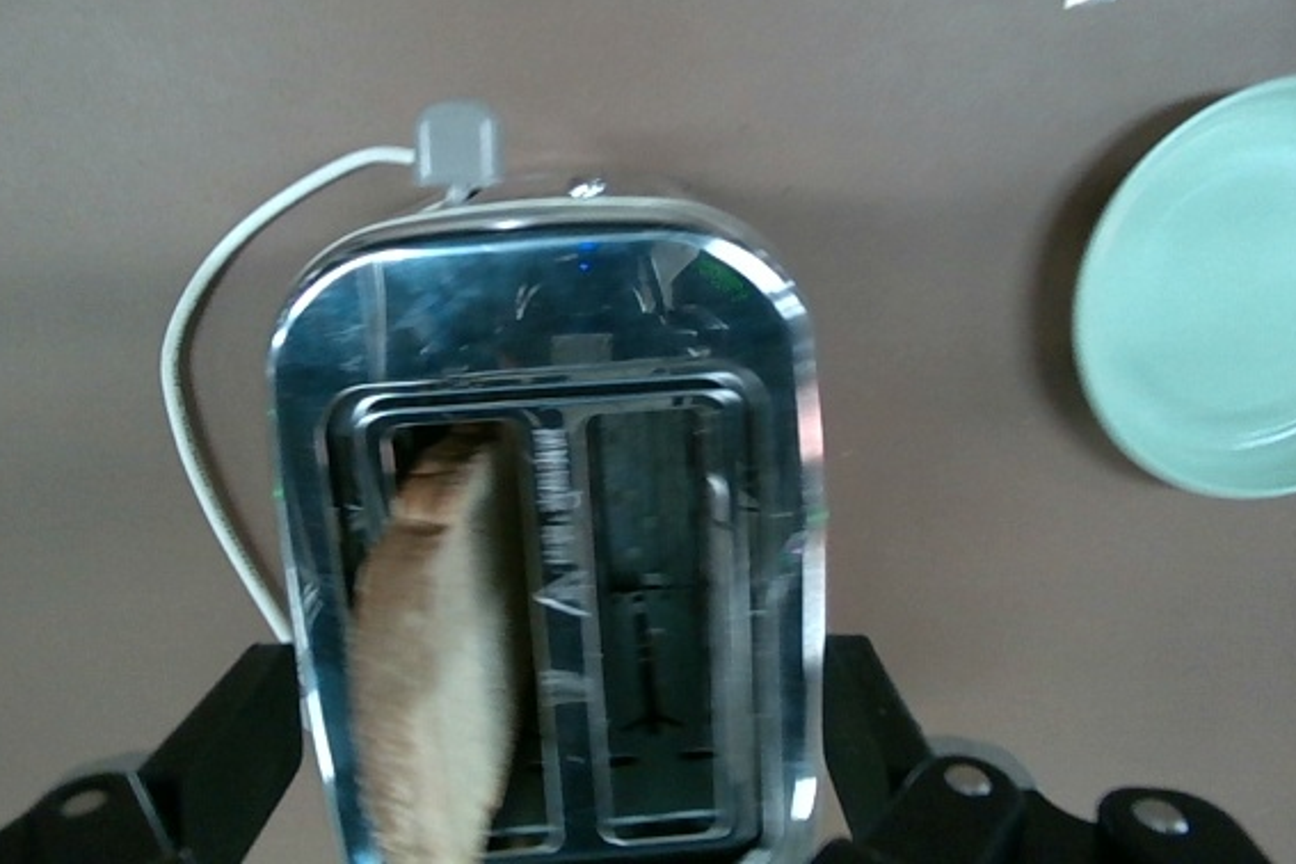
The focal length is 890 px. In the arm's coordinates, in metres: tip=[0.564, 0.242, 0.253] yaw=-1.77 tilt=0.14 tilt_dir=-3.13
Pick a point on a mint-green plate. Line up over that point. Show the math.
Mint-green plate: at (1212, 282)
Spot straight below the gripper: (575, 483)
Offset right in the image ≈ 0.304 m
Offset up in the image ≈ 0.017 m
Image right, in the arm's axes = (cos(yaw), sin(yaw)) = (cos(-1.77), sin(-1.77)) = (-0.198, -0.980)
Image up, in the arm's axes = (-sin(yaw), cos(yaw)) = (0.980, -0.198)
Move = offset right × image right + offset up × image up = 0.304 × (-0.198, -0.980) + 0.017 × (0.980, -0.198) = (-0.044, -0.301) m
Goal = tip + move = (0.564, 0.242) + (-0.044, -0.301) = (0.520, -0.059) m
Distance to move = √((-0.044)² + (-0.301)²) = 0.304 m
Already lined up (within 0.02 m)? 0.304 ≥ 0.02, so no
